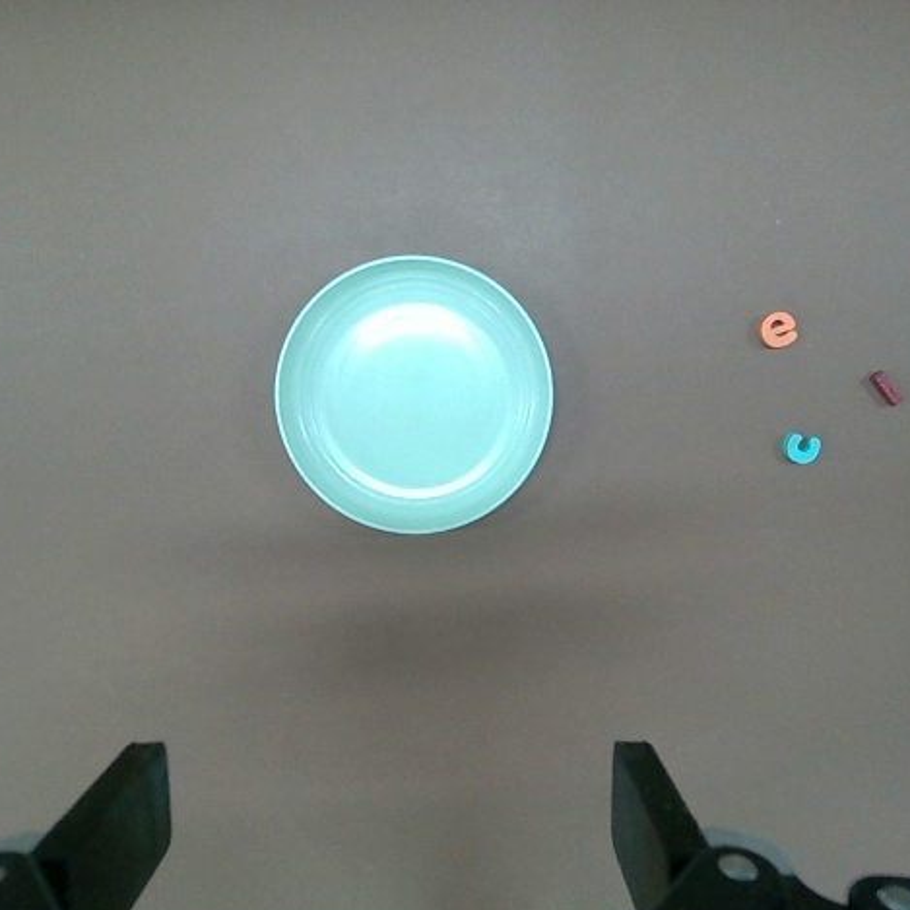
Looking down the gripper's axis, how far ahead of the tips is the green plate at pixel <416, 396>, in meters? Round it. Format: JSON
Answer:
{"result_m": 0.40}
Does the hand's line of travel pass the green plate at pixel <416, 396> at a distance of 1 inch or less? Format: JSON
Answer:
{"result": false}
